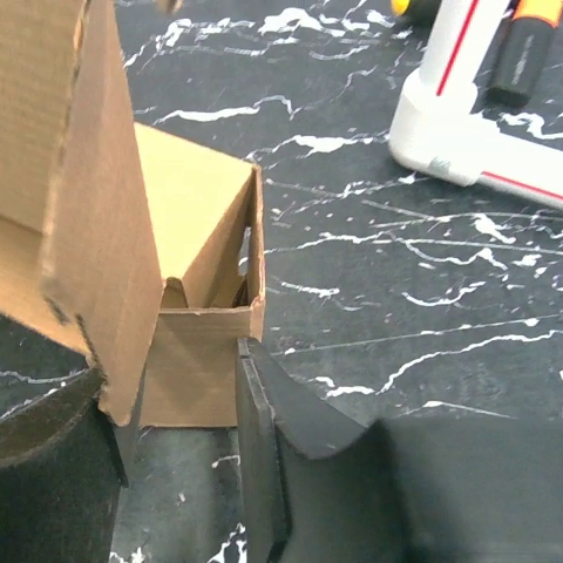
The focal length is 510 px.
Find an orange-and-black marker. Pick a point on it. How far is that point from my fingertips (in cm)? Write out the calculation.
Where the fingertips would meet: at (186, 347), depth: about 14.9 cm
Orange-and-black marker: at (524, 35), depth: about 32.0 cm
Forward = object depth - fingertip depth = 32.0 - 14.9 = 17.1 cm
Right of the fingertips: about 20.6 cm
Down from the fingertips: about -17.7 cm
Straight-line distance = sqrt(forward^2 + right^2 + down^2) = sqrt(17.1^2 + 20.6^2 + (-17.7)^2) = 32.1 cm
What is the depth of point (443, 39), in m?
0.219
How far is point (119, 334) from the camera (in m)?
0.091
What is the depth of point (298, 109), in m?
0.310
